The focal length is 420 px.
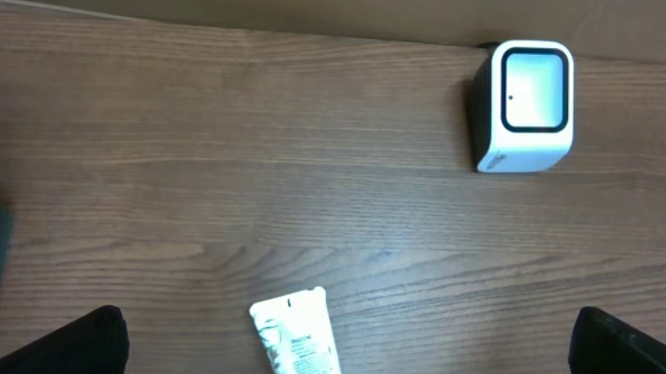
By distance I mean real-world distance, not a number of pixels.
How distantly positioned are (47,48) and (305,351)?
1.402ft

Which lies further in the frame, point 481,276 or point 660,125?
point 660,125

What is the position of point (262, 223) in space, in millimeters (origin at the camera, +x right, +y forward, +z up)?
(-71, 435, -37)

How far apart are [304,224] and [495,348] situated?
8.99 inches

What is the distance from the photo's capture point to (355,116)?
477 mm

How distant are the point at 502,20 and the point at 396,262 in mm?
300

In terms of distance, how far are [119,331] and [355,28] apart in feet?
1.53

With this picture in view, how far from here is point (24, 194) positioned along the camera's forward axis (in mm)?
423

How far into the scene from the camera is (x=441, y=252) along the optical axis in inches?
17.39

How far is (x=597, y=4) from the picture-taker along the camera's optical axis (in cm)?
44.4

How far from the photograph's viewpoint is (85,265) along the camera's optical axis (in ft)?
1.34

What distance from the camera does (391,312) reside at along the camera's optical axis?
1.378 ft

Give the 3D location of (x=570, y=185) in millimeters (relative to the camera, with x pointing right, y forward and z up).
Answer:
(272, 476, 2)

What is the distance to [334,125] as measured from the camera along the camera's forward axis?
472mm

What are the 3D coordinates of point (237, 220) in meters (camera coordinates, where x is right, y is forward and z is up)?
(-0.096, 0.433, -0.034)

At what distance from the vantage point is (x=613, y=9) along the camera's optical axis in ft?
1.48

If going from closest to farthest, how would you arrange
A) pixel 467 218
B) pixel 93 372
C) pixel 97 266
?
1. pixel 93 372
2. pixel 97 266
3. pixel 467 218

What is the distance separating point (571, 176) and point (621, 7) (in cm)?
19.1

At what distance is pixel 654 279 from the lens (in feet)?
1.49

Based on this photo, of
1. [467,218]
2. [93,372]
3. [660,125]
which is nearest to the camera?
[93,372]

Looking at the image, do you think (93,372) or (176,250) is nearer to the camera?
(93,372)

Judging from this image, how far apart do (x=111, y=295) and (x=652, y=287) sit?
1.836 ft

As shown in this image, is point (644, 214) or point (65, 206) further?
point (644, 214)
